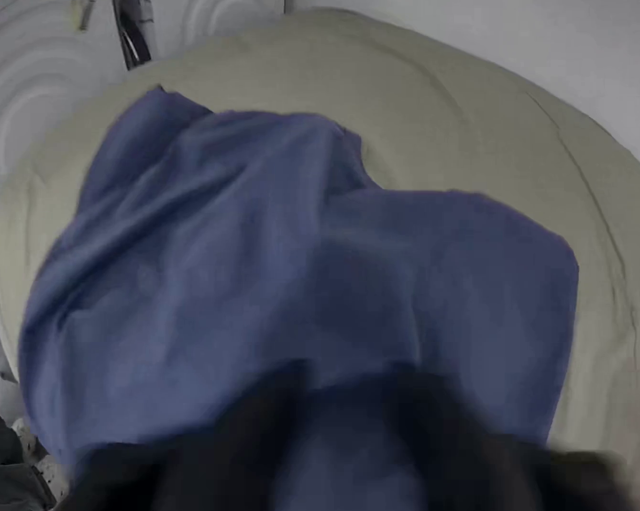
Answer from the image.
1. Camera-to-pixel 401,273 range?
About 15.9 centimeters from the camera.
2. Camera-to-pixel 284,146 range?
About 19.8 centimeters from the camera.
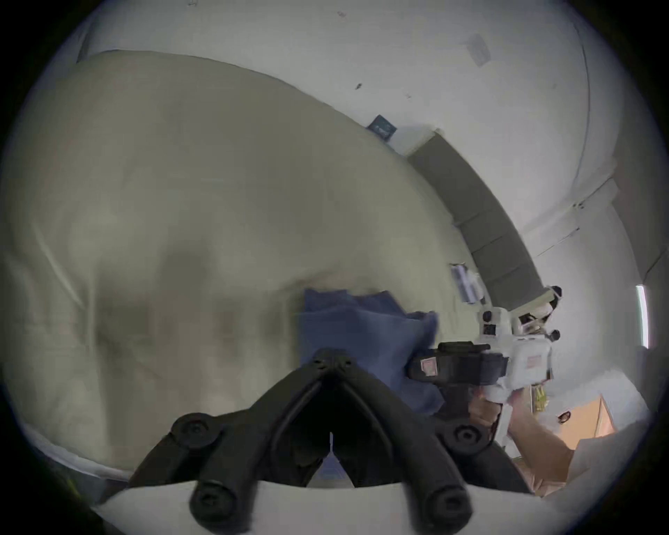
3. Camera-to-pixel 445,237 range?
About 70.2 centimeters from the camera.
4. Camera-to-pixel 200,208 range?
About 16.3 centimeters from the camera.
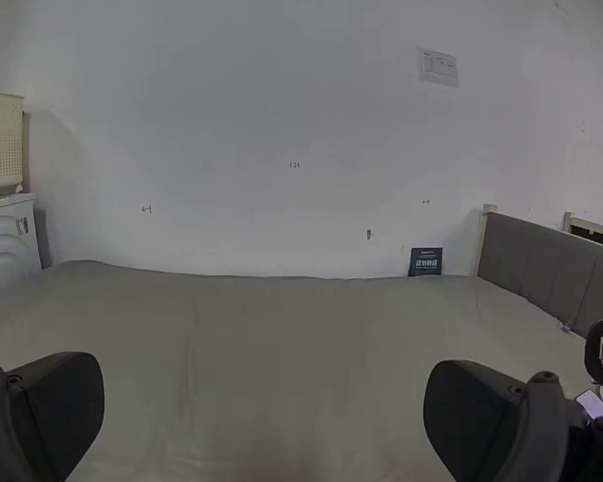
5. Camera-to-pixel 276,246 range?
About 120.9 centimeters from the camera.
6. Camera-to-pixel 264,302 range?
About 93.6 centimeters from the camera.
